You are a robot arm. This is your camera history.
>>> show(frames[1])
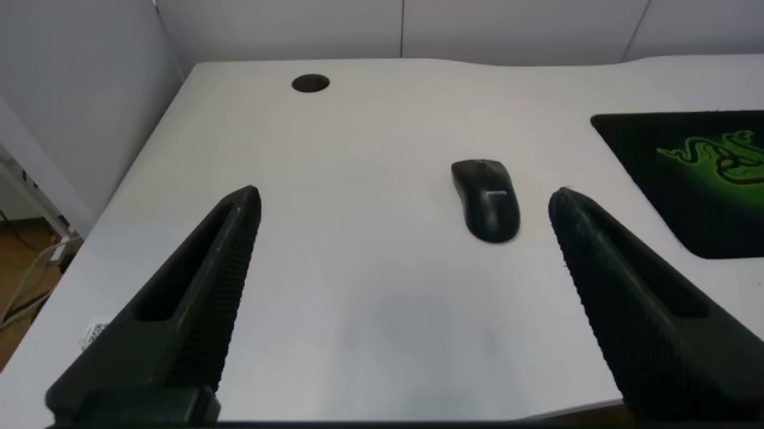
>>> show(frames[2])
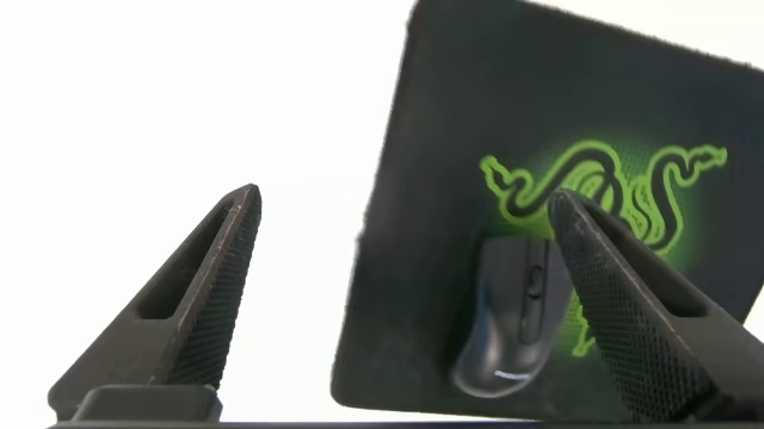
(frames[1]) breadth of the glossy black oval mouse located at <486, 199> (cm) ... 5.1
